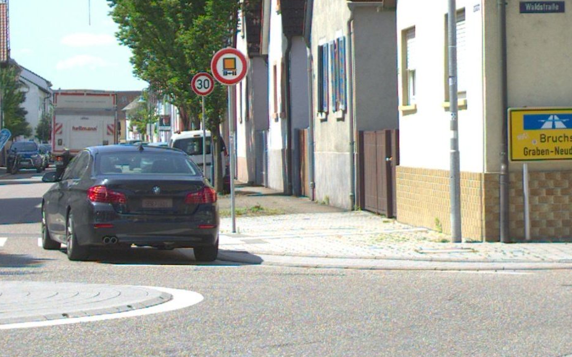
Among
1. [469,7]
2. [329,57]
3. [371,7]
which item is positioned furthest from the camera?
[329,57]

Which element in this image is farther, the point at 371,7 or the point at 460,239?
the point at 371,7

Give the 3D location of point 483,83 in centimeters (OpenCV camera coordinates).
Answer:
(271, -129, 2904)

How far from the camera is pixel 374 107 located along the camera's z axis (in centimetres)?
4139

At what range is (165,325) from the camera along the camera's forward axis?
15.9 m

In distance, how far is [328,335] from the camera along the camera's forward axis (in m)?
15.3

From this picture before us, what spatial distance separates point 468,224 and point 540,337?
12575 millimetres

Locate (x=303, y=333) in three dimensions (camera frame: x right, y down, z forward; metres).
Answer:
(0.12, 1.12, 15.45)

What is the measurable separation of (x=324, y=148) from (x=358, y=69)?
8557mm

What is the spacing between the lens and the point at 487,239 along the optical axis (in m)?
27.8

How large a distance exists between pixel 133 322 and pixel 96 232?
10.0 metres

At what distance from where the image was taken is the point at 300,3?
180 ft

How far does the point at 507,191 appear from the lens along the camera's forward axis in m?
27.6

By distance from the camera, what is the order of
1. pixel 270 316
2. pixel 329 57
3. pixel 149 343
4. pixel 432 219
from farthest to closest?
pixel 329 57, pixel 432 219, pixel 270 316, pixel 149 343

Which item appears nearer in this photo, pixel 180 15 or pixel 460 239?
pixel 460 239

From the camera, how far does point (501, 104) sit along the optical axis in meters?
27.8

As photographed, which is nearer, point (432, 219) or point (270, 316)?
point (270, 316)

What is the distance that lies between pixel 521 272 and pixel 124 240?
17.3 feet

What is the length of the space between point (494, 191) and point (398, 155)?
1093 centimetres

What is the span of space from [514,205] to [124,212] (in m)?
5.43

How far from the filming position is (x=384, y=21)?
41.3 metres

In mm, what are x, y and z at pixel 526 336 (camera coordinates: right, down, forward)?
(1719, 1126, 15146)

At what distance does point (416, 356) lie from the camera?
1403 cm
